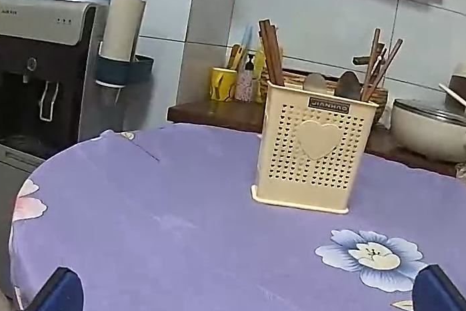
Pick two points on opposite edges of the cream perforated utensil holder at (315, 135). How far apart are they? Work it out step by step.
True size ≈ 13.3 cm
Edges: (261, 142), (360, 160)
Size in pixels = sqrt((360 - 261)^2 + (160 - 142)^2) = 101 px
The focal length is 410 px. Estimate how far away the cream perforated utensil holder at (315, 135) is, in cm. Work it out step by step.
Distance = focal length * true size / size in pixels = 410 * 13.3 / 101 = 54.0 cm
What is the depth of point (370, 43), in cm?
138.8
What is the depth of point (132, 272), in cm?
32.6
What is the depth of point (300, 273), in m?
0.374
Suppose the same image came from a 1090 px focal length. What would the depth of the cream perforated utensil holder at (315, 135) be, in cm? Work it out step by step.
Distance = focal length * true size / size in pixels = 1090 * 13.3 / 101 = 143.5 cm
